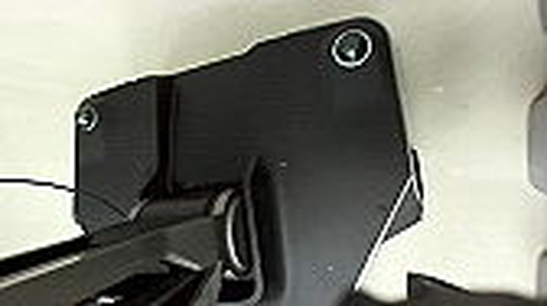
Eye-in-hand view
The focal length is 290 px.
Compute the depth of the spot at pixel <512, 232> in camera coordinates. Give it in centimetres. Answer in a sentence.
The spot at pixel <512, 232> appears at a camera distance of 61.2 centimetres.

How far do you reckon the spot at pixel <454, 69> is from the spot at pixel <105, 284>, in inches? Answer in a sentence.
A string stretched from the spot at pixel <454, 69> to the spot at pixel <105, 284> would measure 28.2 inches.

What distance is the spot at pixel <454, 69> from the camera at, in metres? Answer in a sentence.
The estimated depth of the spot at pixel <454, 69> from the camera is 0.631 metres.

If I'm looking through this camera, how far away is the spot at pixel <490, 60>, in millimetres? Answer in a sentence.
The camera sees the spot at pixel <490, 60> at a depth of 617 millimetres.

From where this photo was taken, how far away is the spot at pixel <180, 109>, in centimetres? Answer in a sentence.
The z-distance from the camera to the spot at pixel <180, 109> is 58.6 centimetres.

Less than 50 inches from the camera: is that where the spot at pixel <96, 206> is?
yep

